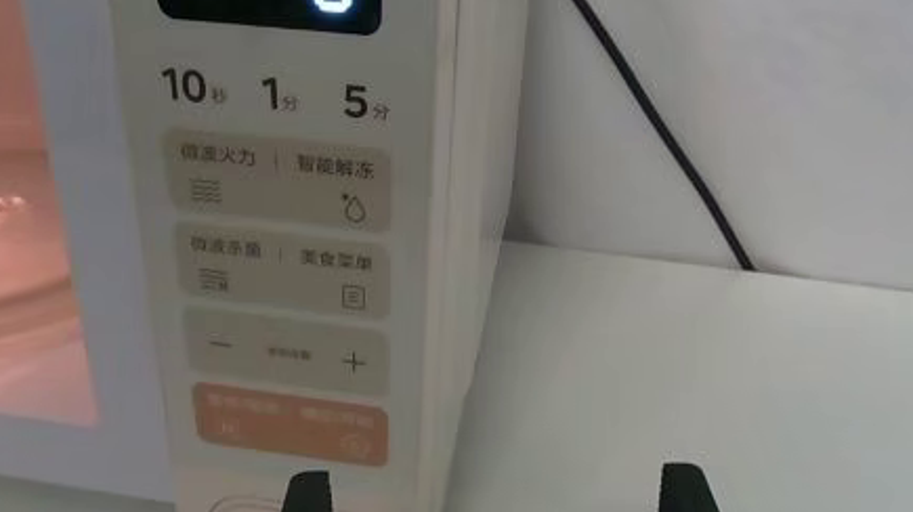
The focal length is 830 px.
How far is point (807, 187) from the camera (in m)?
0.487
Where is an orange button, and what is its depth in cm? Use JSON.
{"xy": [286, 435], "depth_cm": 24.4}
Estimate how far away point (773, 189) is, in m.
0.493
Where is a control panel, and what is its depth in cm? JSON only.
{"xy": [278, 194], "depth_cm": 20.9}
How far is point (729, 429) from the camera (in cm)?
38.9
